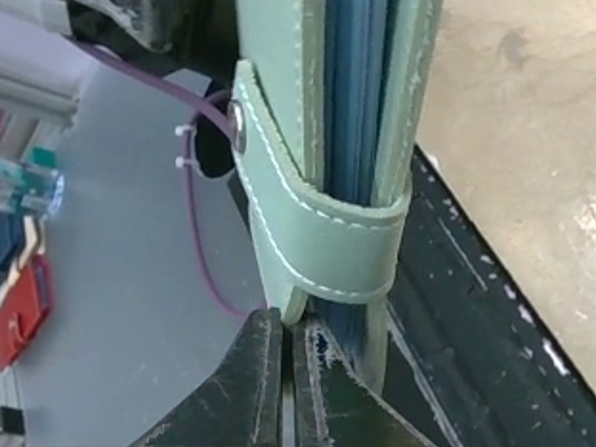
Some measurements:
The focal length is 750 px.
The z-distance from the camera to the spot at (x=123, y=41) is 0.444 m.
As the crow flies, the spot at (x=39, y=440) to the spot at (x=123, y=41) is 0.431 m.
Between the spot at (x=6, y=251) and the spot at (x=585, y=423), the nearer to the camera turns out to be the spot at (x=585, y=423).
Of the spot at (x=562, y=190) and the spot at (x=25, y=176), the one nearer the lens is the spot at (x=562, y=190).
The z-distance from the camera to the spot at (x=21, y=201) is 0.772 m.
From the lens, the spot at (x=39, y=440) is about 0.705 m away.
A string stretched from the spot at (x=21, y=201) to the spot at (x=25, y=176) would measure 0.026 m.
